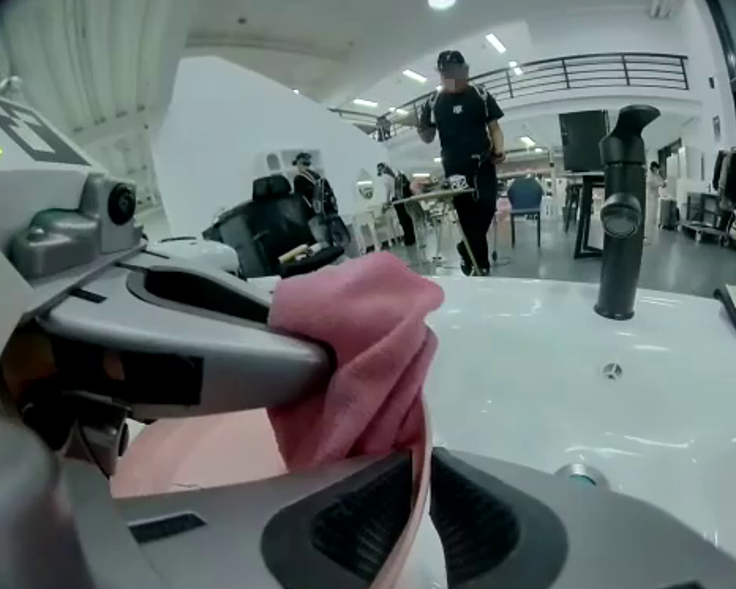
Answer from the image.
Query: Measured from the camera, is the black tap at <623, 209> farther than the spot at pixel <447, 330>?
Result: No.
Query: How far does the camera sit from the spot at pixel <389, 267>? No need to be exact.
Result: Roughly 5 inches.
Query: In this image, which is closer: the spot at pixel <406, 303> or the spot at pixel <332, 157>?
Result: The spot at pixel <406, 303>.
